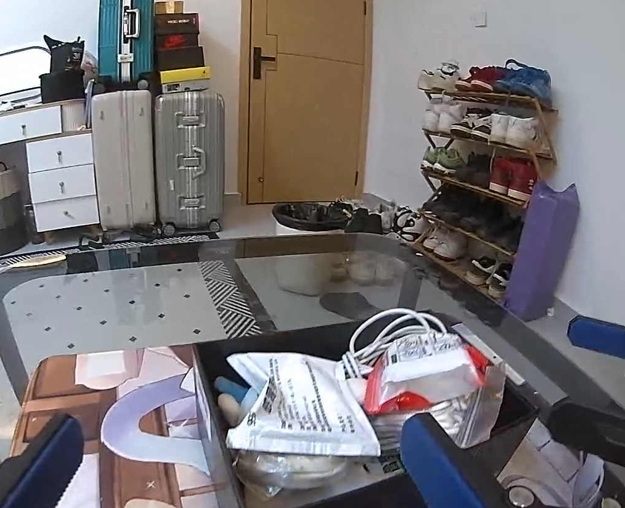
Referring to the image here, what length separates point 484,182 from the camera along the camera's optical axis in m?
1.576

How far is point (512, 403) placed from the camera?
19.5 centimetres

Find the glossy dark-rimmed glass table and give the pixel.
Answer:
[121,302]

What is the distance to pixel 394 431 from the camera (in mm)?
183

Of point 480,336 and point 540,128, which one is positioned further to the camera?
point 540,128

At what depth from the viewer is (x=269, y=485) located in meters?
0.143

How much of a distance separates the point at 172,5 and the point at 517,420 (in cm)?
222.6

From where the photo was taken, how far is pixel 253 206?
251.5cm

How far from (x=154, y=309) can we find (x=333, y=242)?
348 mm

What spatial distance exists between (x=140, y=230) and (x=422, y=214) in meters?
1.492

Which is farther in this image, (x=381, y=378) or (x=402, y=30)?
(x=402, y=30)

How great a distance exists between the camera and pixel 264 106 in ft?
7.602

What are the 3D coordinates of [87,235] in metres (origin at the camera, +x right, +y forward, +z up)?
(-1.120, 1.674, 0.125)

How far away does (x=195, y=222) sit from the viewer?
1.890m

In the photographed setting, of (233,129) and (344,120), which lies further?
(344,120)

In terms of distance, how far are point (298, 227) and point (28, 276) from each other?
0.914 m

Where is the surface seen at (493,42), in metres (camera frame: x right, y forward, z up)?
(0.963, 1.559, 1.092)

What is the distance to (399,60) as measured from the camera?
2243 mm
